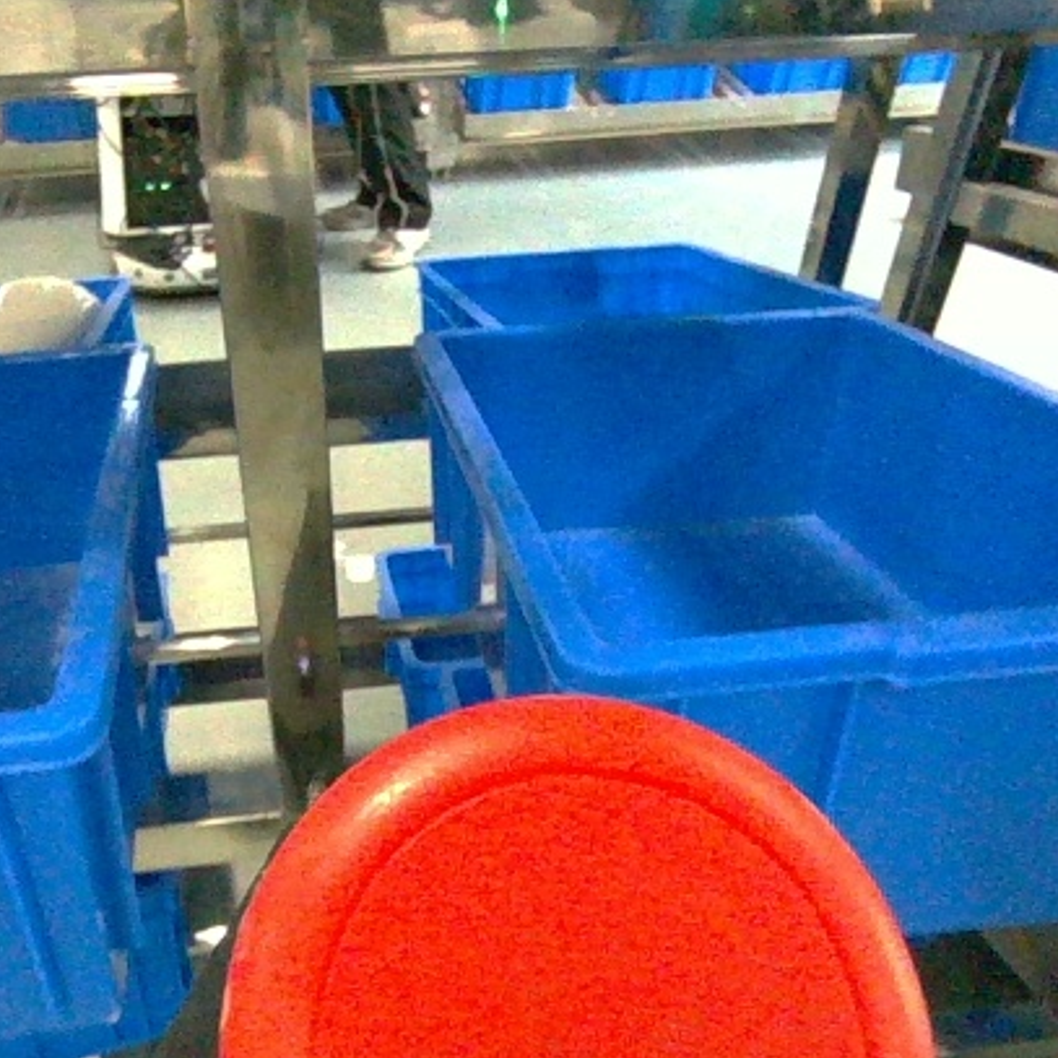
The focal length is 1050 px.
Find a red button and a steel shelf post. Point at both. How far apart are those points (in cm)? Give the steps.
Red button: pixel (580, 981), depth ≈ 6.4 cm
Steel shelf post: pixel (269, 373), depth ≈ 43.4 cm
Gap in the image plane ≈ 13.9 cm
Depth gap = 43.4 - 6.4 = 37.0 cm
Distance = sqrt(gap in the image plane^2 + depth gap^2) = sqrt(13.9^2 + 37.0^2) = 39.5 cm
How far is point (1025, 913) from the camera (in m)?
0.47
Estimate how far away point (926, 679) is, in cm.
37.0
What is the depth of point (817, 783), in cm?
41.3
